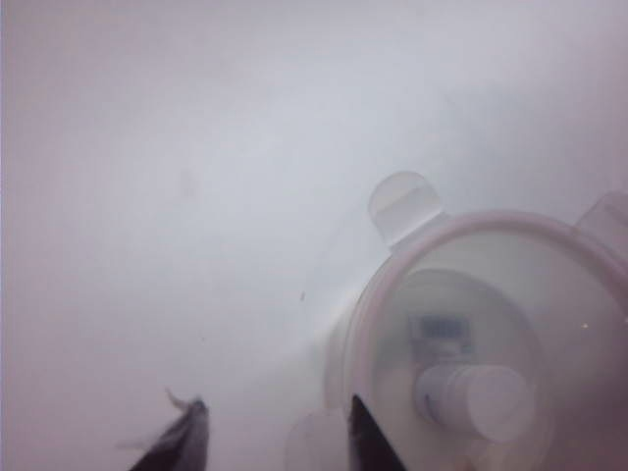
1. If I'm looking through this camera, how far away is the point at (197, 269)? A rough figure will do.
25 centimeters.
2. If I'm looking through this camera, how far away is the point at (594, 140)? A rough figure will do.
33 centimeters.
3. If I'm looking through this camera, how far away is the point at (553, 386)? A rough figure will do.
27 centimeters.
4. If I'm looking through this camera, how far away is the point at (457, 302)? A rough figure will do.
27 centimeters.
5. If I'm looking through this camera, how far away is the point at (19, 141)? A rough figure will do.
25 centimeters.
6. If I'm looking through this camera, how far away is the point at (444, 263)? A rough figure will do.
28 centimeters.
